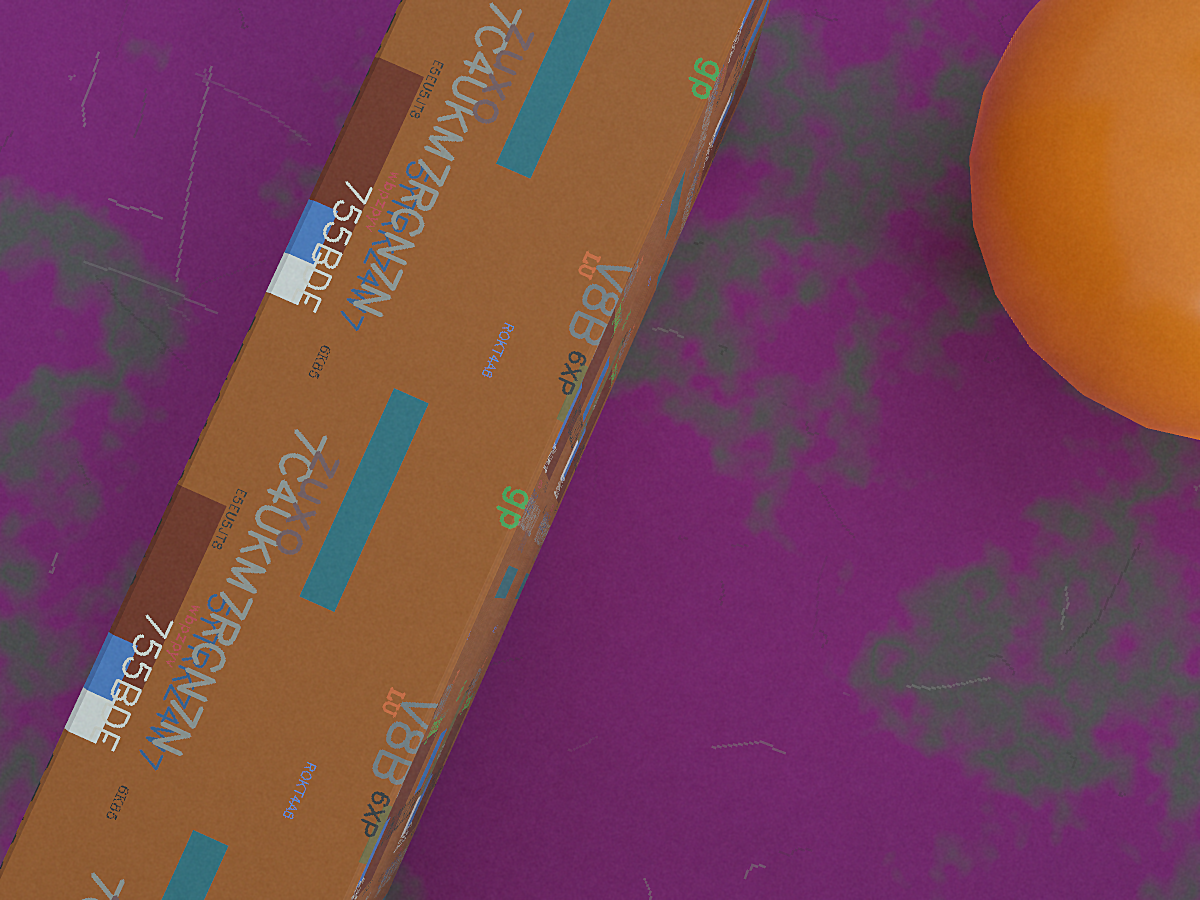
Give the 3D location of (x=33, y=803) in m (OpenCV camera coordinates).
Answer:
(-0.066, 0.041, 0.214)

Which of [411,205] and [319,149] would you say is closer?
[411,205]

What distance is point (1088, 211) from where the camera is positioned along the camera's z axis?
0.248 meters

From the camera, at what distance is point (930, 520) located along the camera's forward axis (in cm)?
30.5

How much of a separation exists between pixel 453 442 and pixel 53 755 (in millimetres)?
59

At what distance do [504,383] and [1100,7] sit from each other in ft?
0.332

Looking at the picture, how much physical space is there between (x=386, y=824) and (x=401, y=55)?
0.092 meters

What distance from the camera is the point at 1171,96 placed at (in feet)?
0.790

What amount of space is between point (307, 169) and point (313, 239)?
0.095 meters

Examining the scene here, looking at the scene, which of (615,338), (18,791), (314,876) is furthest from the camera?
(18,791)

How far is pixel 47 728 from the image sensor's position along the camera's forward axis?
303 millimetres

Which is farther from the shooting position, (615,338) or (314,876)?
(615,338)

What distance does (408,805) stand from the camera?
24.8 cm

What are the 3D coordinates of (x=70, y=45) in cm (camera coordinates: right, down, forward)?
(-9.0, -6.9, 31.2)

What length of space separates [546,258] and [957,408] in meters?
0.111

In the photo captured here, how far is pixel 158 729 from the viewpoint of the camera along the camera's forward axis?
0.215 meters

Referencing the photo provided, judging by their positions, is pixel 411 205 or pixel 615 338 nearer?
pixel 411 205

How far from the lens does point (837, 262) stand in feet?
1.014

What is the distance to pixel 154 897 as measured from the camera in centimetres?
21.3

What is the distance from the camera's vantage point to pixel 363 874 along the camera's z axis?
0.217 metres

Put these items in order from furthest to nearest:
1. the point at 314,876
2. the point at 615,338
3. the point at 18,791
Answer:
the point at 18,791, the point at 615,338, the point at 314,876

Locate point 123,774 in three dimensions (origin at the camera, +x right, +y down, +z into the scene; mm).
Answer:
(-56, 38, 214)

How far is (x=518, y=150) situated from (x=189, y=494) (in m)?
0.057
